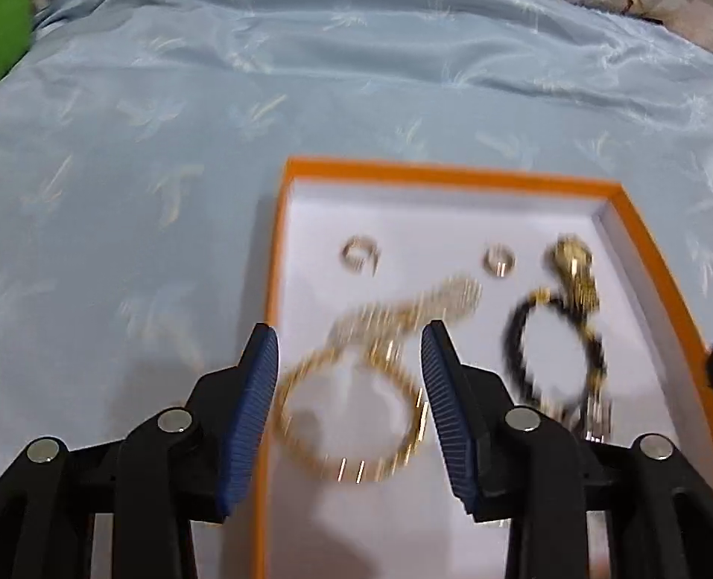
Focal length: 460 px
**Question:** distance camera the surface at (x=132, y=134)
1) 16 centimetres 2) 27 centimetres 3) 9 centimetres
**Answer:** 2

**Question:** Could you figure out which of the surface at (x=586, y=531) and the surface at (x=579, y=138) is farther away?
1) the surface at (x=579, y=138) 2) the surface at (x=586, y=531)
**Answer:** 1

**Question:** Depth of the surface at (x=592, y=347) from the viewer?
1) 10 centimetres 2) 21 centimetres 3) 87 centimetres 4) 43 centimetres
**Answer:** 2

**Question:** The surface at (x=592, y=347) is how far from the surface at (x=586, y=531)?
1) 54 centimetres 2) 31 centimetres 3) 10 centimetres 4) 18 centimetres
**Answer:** 4

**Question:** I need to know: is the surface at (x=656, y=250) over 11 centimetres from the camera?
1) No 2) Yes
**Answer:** 2

